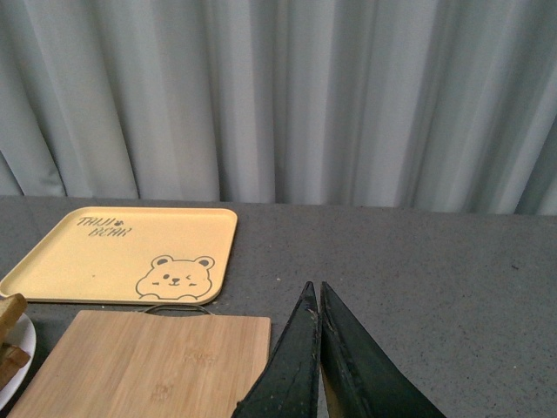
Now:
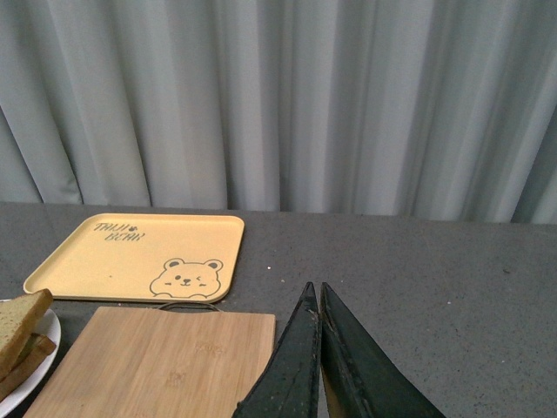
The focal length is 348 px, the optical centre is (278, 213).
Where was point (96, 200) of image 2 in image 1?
[80, 192]
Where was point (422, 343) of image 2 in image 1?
[428, 347]
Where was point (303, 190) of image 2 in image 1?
[299, 181]
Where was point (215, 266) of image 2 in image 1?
[206, 263]
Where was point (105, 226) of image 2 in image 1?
[89, 221]
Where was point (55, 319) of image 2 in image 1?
[30, 325]
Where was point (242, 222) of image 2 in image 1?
[235, 215]
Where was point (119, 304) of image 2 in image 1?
[102, 307]
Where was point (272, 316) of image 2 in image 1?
[267, 319]
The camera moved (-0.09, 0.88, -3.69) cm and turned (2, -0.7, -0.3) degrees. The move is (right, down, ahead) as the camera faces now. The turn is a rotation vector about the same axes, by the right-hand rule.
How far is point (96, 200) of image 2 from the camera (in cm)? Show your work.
Same point in image 1: (80, 192)
Lens distortion: small
Corrected for the turn = (80, 192) rotated by (-2, 0.7, 0.3) degrees = (86, 203)
Parallax in x = 86 − 96 = -10 px
Pixels from centre = 86 − 278 = -192 px
Depth = (focal length × move right − pixels from centre × move ahead) / parallax = (348 × (-0.09) − (-192) × (-3.69)) / (-10) = (-31.32 − 708.48) / (-10) = -739.8 / (-10) = 74.0 cm
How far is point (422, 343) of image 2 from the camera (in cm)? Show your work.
Same point in image 1: (428, 347)
Lens distortion: small
Corrected for the turn = (428, 347) rotated by (-2, 0.7, 0.3) degrees = (435, 363)
Parallax in y = 363 − 343 = 20 px
Pixels from centre = 363 − 213 = 150 px
Depth = (focal length × move down − pixels from centre × move ahead) / parallax = (348 × 0.88 − 150 × (-3.69)) / 20 = (306.24 − (-553.5)) / 20 = 859.74 / 20 = 43.0 cm
